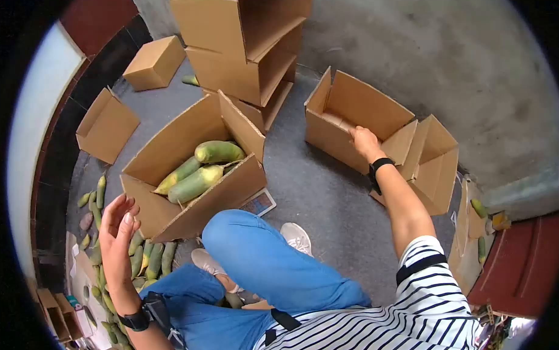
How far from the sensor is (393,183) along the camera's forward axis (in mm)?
322

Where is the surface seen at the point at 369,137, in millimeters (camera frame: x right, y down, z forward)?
(238, -101, 447)

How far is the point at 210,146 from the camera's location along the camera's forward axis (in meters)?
0.47

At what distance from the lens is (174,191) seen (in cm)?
46.0

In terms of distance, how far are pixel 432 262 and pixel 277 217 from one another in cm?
58.5

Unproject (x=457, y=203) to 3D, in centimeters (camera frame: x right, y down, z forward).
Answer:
(98.1, 14.8, 66.9)

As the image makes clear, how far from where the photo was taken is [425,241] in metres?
0.20

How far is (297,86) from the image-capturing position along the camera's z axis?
842 millimetres

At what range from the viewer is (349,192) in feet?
2.42

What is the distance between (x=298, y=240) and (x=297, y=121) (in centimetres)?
50.4

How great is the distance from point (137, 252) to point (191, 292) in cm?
46.2

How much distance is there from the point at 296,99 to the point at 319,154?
0.29 m

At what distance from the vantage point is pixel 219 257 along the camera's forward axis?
30.6 centimetres

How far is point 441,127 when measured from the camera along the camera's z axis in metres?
0.51

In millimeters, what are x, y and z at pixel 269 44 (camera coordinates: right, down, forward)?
(-33, -363, 429)

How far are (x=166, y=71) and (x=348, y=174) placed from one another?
120.0 cm

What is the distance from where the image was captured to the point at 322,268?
0.37 m
